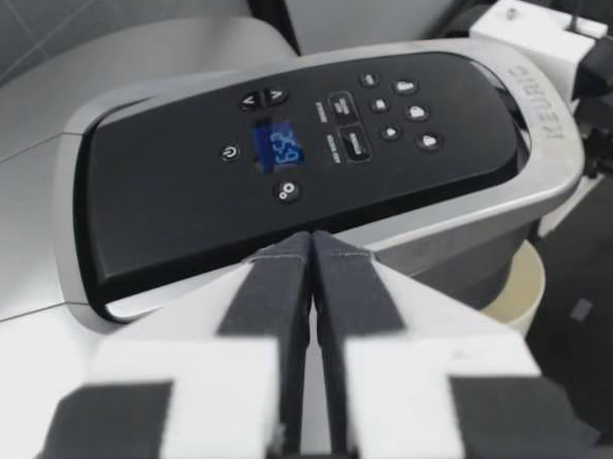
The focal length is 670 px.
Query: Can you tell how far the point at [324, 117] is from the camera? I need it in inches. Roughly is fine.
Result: 11 inches.
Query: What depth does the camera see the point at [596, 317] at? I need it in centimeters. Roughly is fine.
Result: 51 centimeters.
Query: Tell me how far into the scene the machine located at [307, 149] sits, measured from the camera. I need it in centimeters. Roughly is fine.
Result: 27 centimeters.
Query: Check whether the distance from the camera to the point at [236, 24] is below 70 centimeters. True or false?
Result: True.
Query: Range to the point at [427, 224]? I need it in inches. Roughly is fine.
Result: 10 inches.
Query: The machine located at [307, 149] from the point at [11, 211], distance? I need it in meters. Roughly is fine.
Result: 0.13 meters.
